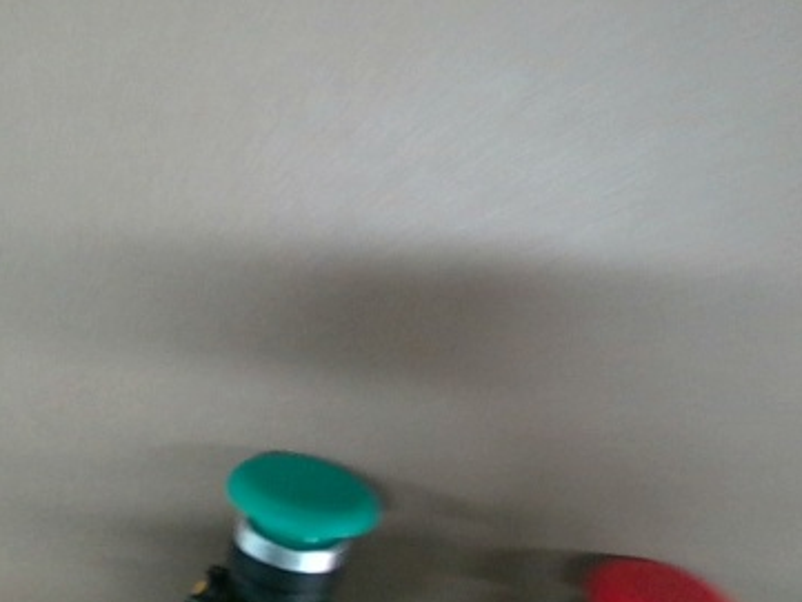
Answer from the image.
### Is the green-capped button more than 3 inches wide, edge to edge? (yes/no)
No.

